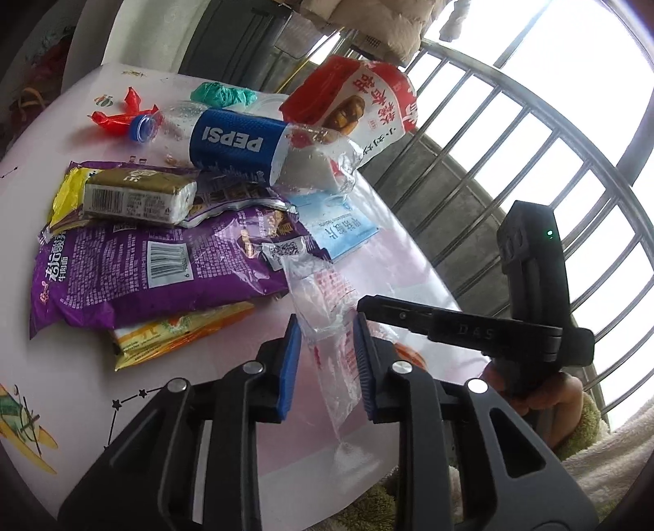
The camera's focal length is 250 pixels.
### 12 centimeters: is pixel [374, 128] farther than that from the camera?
Yes.

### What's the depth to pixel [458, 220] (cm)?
86.9 centimeters.

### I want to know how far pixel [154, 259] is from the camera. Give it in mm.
109 millimeters.

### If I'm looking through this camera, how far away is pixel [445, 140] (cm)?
86.6 centimeters.

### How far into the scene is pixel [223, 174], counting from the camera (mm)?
197 millimeters.

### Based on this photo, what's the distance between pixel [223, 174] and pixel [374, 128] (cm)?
19.7 centimeters.

